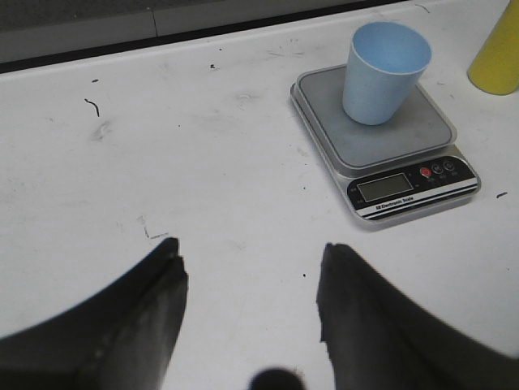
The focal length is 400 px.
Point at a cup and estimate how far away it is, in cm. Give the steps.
Position in the image: (390, 56)
Opposite edges: (349, 53), (409, 91)
Span in the image = √((409 - 349)² + (91 - 53)²) = 71 px
Real span ≈ 6.8 cm
Depth = focal length × real span / span in the image = 400 × 6.8 / 71 = 38.3 cm
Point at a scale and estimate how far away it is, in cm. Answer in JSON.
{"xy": [399, 171], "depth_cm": 41.6}
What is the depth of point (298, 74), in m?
0.53
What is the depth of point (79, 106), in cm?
47.3
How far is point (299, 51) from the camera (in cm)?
55.2
